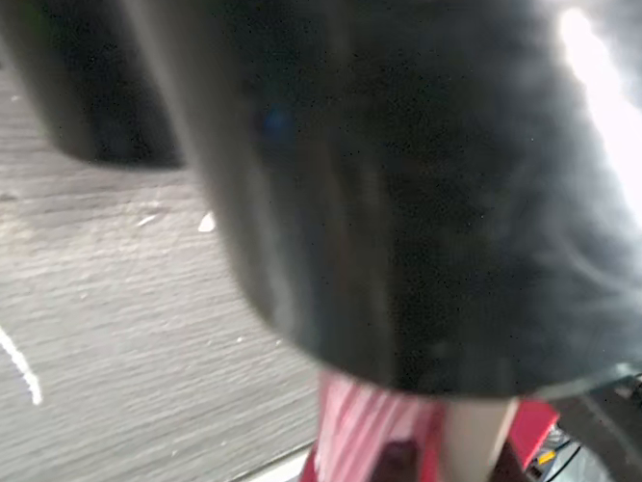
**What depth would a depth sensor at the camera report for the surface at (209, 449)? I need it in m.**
0.291

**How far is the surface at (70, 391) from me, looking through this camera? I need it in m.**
0.238

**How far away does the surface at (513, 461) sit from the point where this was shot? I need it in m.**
0.086

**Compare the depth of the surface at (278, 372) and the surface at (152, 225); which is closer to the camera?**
surface at (152, 225)

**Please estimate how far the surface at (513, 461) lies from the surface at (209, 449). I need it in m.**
0.221

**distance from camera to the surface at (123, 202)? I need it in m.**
0.222

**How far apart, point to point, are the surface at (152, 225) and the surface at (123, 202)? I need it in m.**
0.014

